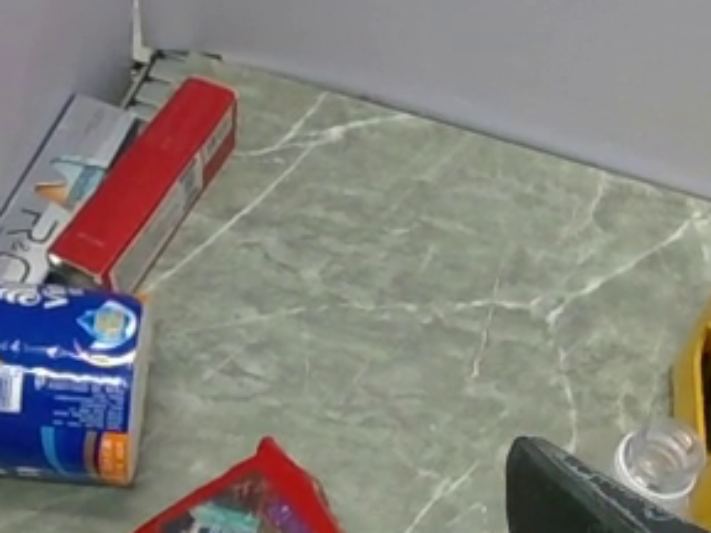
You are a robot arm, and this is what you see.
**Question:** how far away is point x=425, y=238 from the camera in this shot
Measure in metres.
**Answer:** 0.703

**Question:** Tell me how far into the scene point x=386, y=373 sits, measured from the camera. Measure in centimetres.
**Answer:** 62.6

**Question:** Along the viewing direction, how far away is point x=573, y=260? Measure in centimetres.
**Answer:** 71.3

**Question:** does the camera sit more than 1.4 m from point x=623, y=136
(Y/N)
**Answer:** N

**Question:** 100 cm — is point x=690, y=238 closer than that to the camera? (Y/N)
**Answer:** Y

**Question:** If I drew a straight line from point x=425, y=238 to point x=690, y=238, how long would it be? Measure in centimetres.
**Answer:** 20.3

